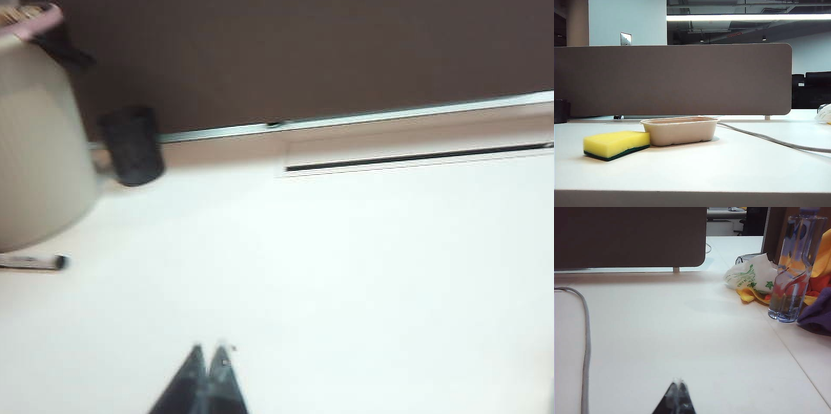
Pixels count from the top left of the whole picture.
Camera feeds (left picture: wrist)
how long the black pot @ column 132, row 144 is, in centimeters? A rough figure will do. Approximately 12 cm
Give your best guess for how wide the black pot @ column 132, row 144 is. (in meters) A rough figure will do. Approximately 0.07 m
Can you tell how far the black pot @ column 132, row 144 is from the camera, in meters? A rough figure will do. Approximately 0.67 m
